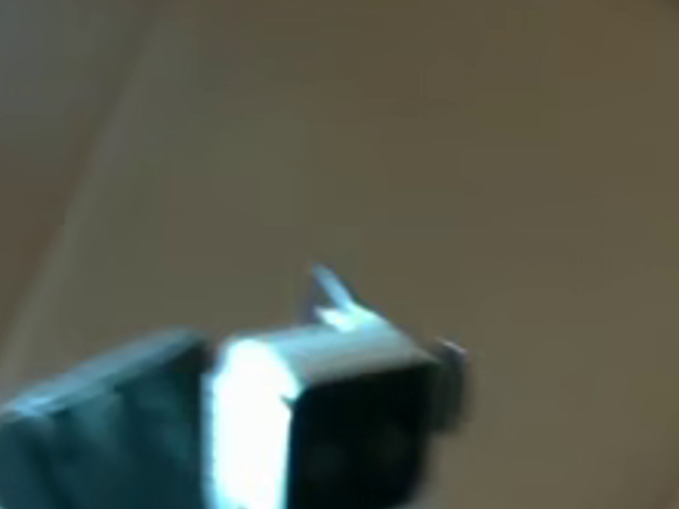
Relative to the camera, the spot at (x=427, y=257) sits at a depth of 35.9 inches.
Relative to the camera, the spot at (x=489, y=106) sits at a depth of 35.6 inches.
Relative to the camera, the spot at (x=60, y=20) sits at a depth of 37.7 inches.
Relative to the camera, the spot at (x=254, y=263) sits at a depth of 36.8 inches.
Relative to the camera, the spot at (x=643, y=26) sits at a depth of 34.9 inches.
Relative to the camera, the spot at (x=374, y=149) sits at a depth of 36.2 inches.
